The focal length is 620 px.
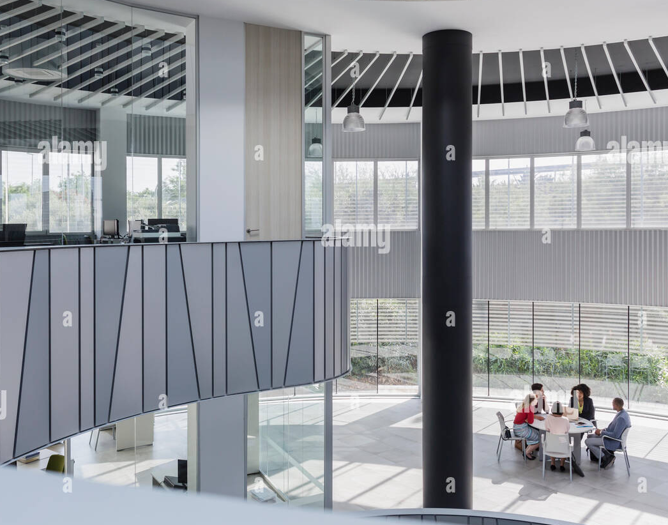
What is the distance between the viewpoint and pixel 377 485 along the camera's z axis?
35.7ft

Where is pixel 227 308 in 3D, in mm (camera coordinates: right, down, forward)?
(-1179, 515, 6879)

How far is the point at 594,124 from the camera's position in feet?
48.6

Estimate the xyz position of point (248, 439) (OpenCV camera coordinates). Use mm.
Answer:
(-1223, 2530, 8816)

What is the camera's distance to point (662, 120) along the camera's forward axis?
546 inches

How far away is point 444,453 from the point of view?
8785 mm

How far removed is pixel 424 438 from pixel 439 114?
4.77 meters

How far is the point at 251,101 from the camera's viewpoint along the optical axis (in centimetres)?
890

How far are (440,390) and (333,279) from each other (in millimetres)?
2463

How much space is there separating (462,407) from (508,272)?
24.6 ft

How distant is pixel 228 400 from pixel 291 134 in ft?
13.1

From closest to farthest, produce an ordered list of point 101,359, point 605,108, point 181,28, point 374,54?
1. point 101,359
2. point 181,28
3. point 374,54
4. point 605,108

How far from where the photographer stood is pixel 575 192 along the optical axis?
15.0 m

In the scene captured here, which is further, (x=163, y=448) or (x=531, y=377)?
(x=531, y=377)

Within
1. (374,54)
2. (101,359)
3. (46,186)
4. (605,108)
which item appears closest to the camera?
(101,359)

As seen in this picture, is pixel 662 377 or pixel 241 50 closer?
pixel 241 50

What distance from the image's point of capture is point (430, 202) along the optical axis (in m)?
8.98

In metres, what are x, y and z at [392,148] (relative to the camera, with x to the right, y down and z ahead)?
(1.55, -3.01, 16.25)

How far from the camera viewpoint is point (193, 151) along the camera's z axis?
28.0 feet

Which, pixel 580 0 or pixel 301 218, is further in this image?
pixel 301 218

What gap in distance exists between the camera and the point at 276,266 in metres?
7.21

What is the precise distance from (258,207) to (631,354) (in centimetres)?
1079

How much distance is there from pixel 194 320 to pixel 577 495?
745 cm
